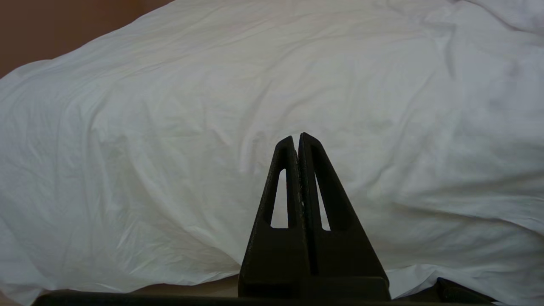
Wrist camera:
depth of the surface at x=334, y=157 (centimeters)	43
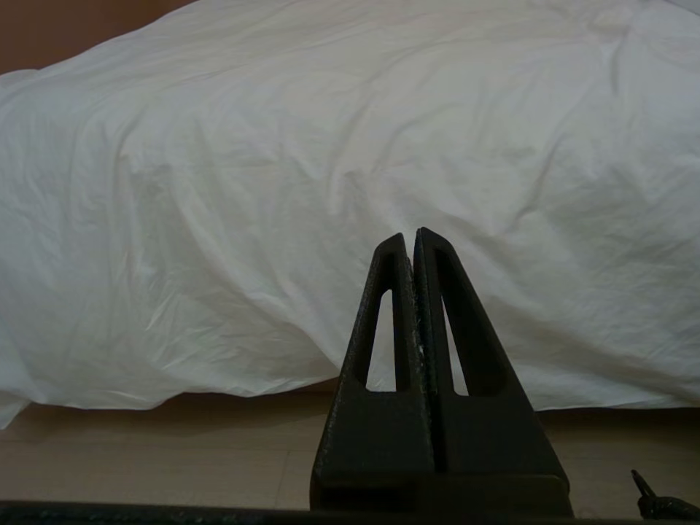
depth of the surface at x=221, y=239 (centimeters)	60
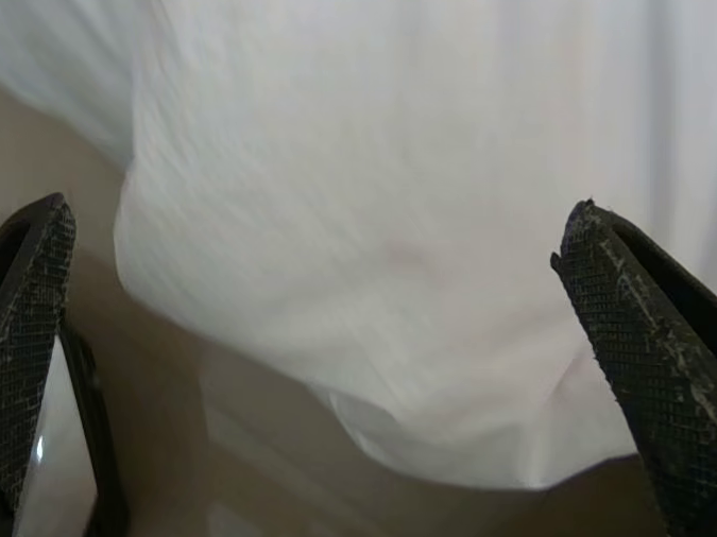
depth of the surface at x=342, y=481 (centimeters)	82
